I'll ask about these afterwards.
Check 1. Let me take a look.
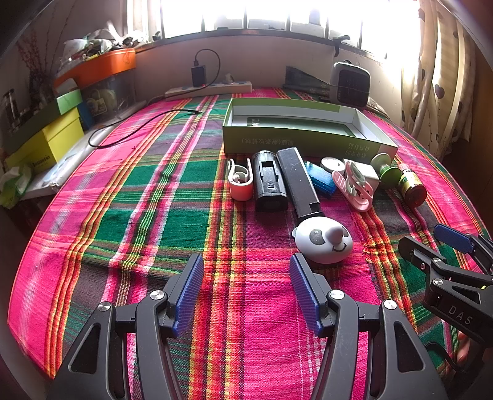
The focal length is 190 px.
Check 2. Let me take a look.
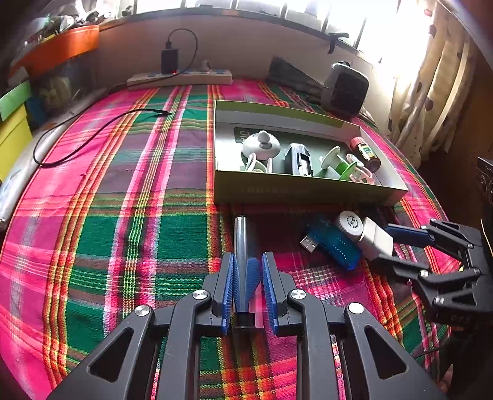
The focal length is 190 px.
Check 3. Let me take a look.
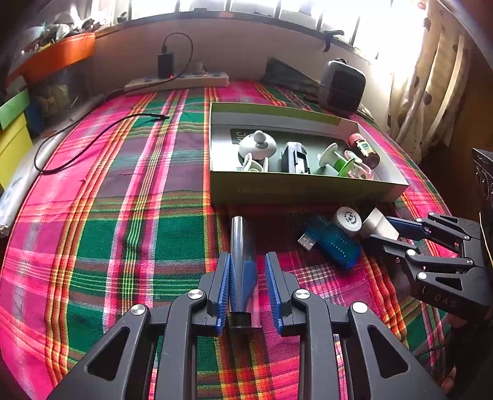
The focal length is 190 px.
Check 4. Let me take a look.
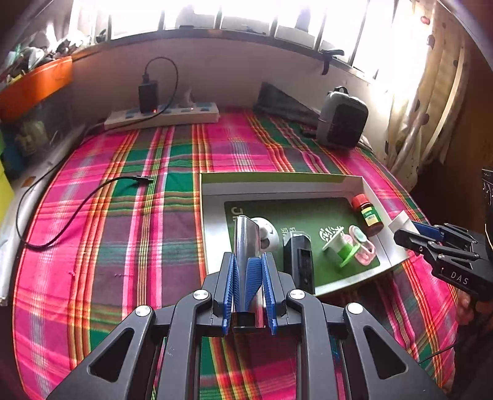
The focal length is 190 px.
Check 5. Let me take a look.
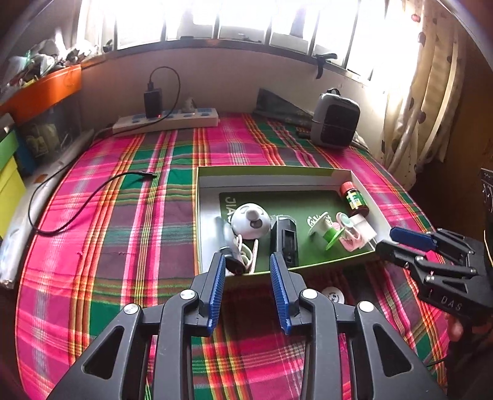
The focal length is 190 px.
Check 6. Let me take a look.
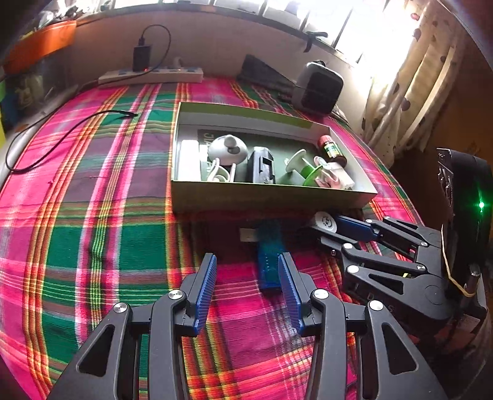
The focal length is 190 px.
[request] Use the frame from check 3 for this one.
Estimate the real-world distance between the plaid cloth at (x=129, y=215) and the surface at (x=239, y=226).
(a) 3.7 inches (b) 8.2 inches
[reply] (a)
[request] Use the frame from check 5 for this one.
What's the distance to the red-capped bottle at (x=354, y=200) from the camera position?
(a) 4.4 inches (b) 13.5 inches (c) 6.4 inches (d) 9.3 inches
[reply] (d)
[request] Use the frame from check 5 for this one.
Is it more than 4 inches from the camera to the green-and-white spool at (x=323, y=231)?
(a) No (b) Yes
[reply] (b)
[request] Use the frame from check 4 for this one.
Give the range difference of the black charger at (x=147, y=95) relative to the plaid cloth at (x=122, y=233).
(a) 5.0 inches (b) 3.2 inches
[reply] (a)
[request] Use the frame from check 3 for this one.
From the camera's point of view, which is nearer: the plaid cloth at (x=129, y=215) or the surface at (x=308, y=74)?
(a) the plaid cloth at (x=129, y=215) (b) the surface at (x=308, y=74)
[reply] (a)
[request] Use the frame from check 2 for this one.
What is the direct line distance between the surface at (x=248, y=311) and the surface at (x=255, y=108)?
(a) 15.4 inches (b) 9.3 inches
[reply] (b)
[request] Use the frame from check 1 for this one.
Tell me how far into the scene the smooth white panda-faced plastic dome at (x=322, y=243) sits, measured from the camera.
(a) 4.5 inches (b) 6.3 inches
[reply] (a)
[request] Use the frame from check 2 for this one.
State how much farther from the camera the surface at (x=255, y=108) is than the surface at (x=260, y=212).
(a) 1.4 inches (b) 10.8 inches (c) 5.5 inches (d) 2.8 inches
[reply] (d)
